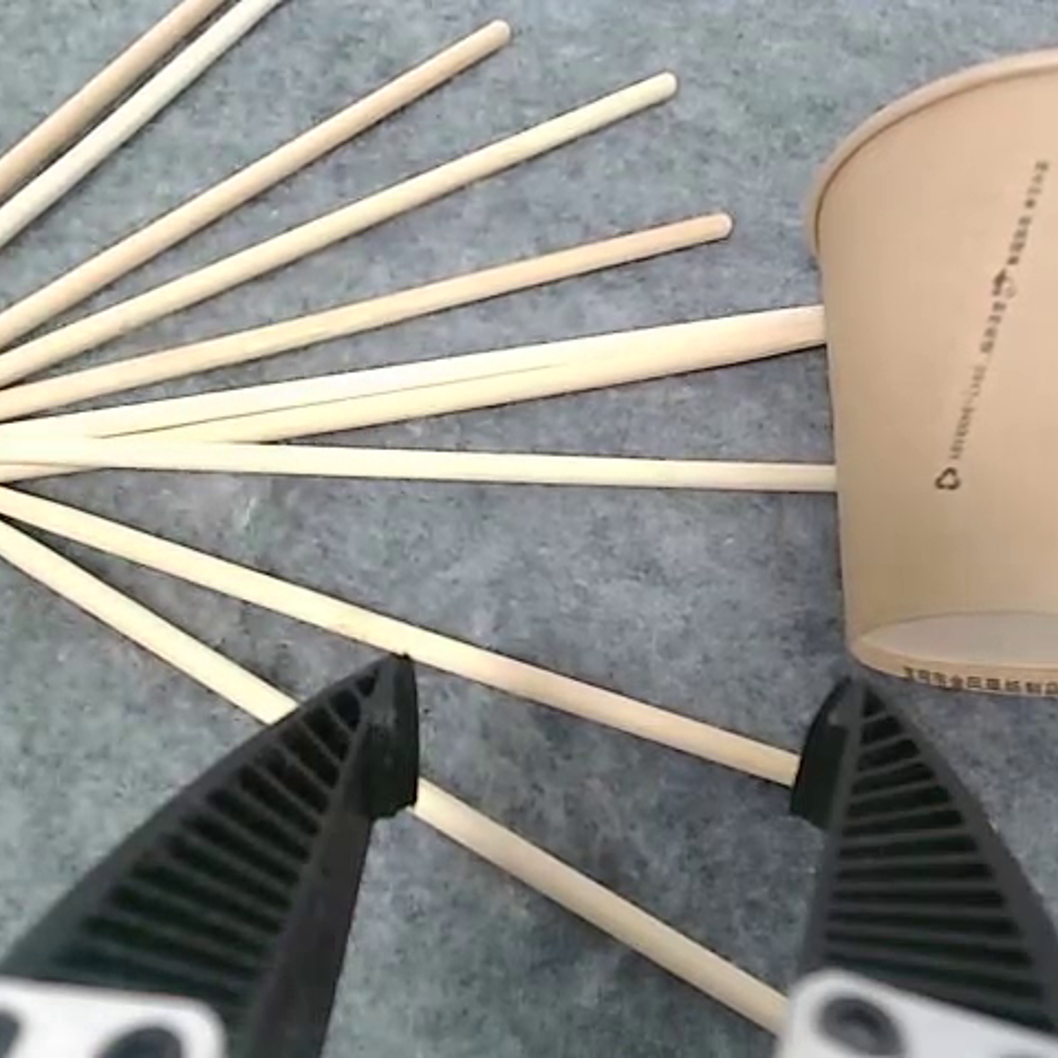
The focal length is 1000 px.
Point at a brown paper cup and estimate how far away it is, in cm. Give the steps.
Location: (992, 221)
Opposite edges: (994, 65), (994, 691)
Size in the image = 691 − 65 = 626 px
Real size ≈ 9.3 cm
Depth = focal length × real size ÷ size in the image = 1000 × 9.3 ÷ 626 = 14.9 cm
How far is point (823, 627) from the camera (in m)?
0.181
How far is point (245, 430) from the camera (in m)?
0.194
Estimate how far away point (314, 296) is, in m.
0.211
